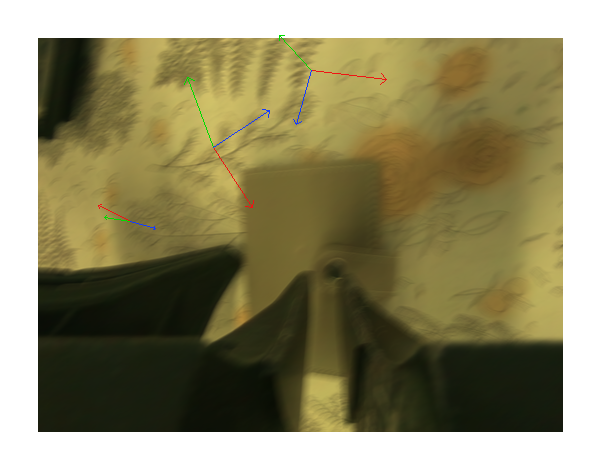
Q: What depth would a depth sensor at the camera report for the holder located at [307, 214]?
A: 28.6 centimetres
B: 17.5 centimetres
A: B
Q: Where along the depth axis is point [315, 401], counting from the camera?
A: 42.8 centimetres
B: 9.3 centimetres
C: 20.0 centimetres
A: C
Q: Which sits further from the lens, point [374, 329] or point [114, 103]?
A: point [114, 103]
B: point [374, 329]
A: A
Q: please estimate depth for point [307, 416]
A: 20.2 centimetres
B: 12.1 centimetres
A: A
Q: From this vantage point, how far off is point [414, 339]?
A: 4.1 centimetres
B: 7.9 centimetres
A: B
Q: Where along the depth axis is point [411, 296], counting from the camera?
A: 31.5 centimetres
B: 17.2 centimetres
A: B
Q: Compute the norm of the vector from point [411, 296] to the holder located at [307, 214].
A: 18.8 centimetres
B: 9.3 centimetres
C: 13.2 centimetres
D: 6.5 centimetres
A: D
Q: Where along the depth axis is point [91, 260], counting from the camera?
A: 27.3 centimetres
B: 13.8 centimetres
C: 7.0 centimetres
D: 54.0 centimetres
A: A
